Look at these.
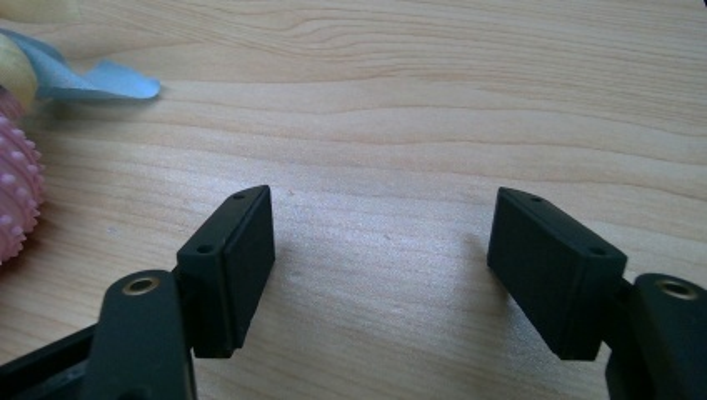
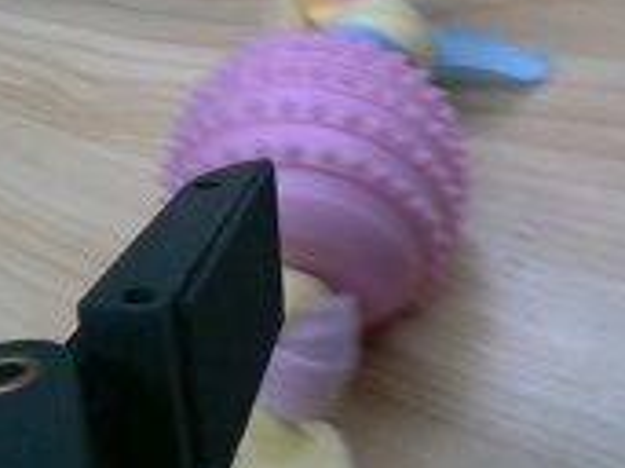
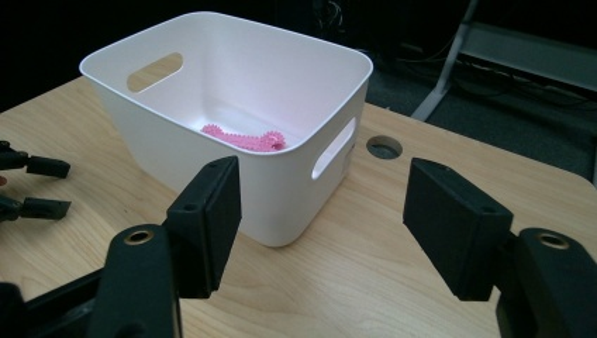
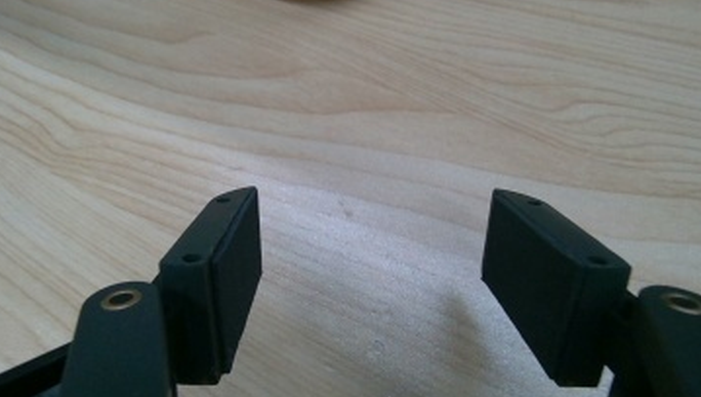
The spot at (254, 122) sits 15.4 centimetres from the camera.
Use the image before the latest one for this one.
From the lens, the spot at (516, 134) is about 141.5 centimetres away.
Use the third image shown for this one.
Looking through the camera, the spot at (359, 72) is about 31.6 centimetres away.
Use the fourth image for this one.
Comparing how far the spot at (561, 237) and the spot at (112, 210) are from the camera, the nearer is the spot at (561, 237).
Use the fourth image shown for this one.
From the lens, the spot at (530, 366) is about 10.8 centimetres away.
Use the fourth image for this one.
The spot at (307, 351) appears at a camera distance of 11.2 centimetres.
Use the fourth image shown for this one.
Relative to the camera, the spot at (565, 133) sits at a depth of 14.7 centimetres.
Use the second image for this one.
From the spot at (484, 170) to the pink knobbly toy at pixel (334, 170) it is 5.4 centimetres.
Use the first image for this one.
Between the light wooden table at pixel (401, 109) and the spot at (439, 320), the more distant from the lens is the light wooden table at pixel (401, 109).
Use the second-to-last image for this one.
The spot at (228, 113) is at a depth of 46.8 centimetres.
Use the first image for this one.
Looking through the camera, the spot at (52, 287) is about 10.0 centimetres away.
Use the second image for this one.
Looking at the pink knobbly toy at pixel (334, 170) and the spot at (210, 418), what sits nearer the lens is the spot at (210, 418).
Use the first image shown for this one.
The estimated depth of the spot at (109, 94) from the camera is 12.9 centimetres.
